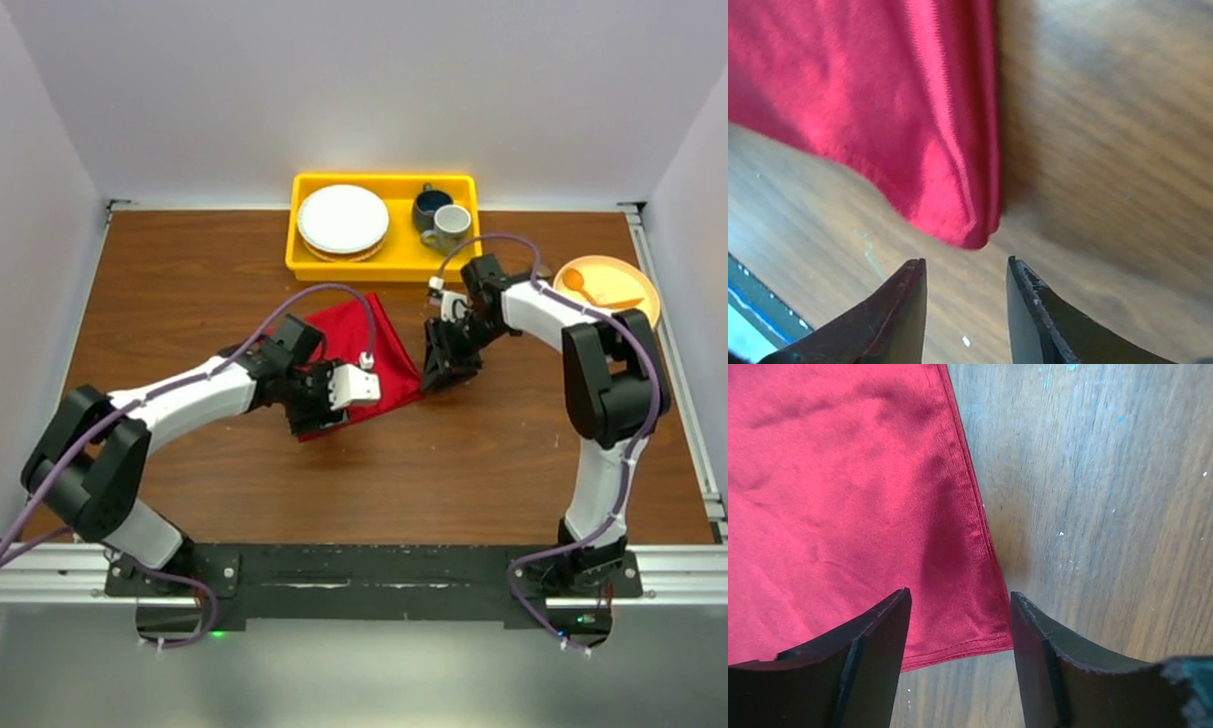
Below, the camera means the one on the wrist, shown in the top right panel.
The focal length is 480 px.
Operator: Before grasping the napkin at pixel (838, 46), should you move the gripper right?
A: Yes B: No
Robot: B
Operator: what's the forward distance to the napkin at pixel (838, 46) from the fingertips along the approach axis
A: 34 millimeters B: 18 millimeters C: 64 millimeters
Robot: C
